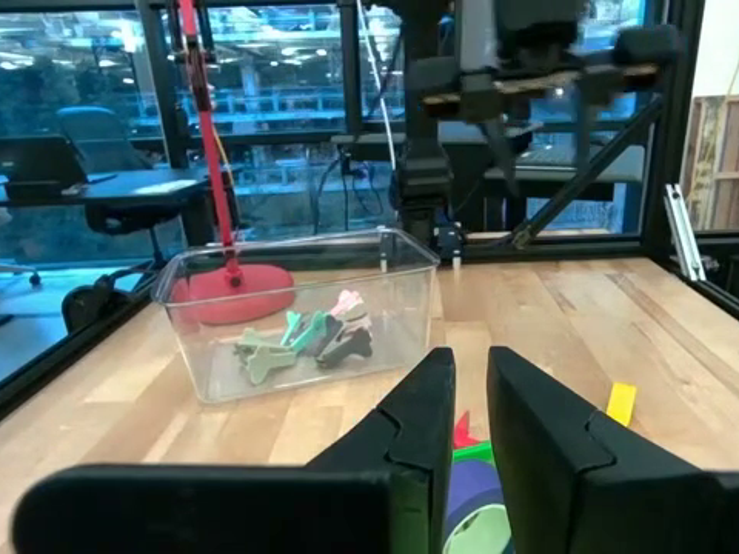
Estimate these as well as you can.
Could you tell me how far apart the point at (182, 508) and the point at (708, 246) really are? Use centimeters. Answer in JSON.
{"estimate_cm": 87.1}
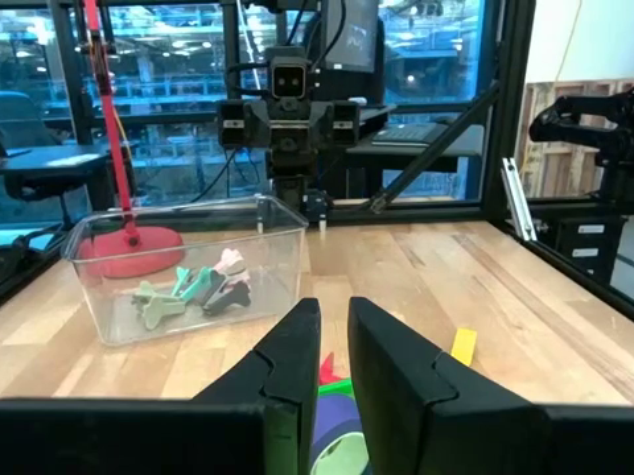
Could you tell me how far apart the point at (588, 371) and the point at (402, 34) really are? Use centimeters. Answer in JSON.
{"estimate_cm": 337.9}
